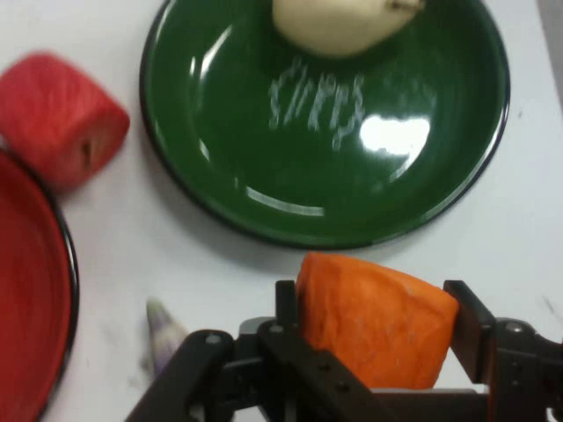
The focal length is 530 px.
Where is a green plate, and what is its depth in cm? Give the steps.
Location: (311, 153)
Edges: (146, 123), (504, 123)
Span in the image = 504 - 146 = 358 px
Actual span ≈ 21.5 cm
Distance = focal length × actual span / span in the image = 530 × 21.5 / 358 = 31.8 cm
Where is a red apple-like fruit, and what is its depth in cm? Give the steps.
Location: (62, 122)
Edges: (20, 156), (91, 79)
Span in the image = √((91 - 20)² + (156 - 79)²) = 105 px
Actual span ≈ 5.9 cm
Distance = focal length × actual span / span in the image = 530 × 5.9 / 105 = 29.8 cm
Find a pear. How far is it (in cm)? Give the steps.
Location: (331, 28)
Edges: (277, 28), (400, 28)
Span in the image = 400 - 277 = 123 px
Actual span ≈ 7.8 cm
Distance = focal length × actual span / span in the image = 530 × 7.8 / 123 = 33.6 cm
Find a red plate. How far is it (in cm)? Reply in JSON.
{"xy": [38, 263], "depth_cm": 33.1}
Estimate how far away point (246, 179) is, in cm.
34.6
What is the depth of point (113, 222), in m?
0.345
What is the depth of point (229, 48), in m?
0.369
